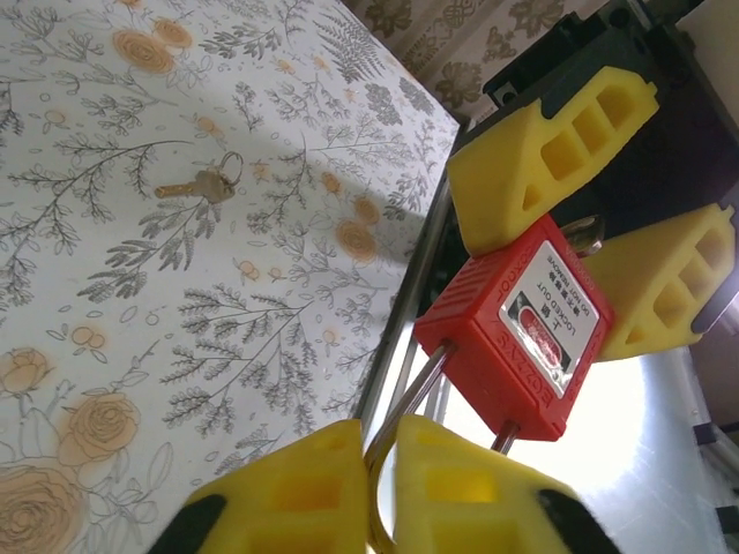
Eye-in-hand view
distance, fingertips to the key seen at 209,185 (metres) = 0.25
